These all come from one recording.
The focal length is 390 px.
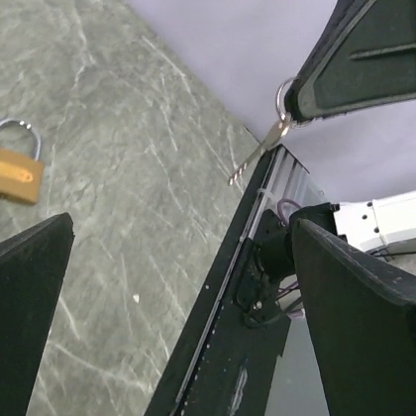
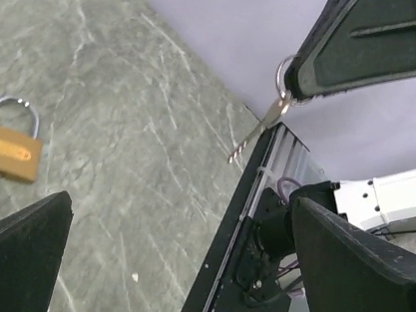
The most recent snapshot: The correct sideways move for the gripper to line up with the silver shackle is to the left.
